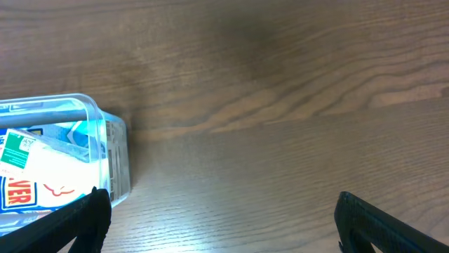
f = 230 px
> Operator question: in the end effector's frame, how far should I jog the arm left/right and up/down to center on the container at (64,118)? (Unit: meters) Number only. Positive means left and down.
0.192, 0.034
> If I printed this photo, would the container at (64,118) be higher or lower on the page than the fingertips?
higher
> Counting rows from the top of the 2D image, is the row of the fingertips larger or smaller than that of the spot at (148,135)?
larger
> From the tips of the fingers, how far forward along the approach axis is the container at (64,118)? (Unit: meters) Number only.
0.178
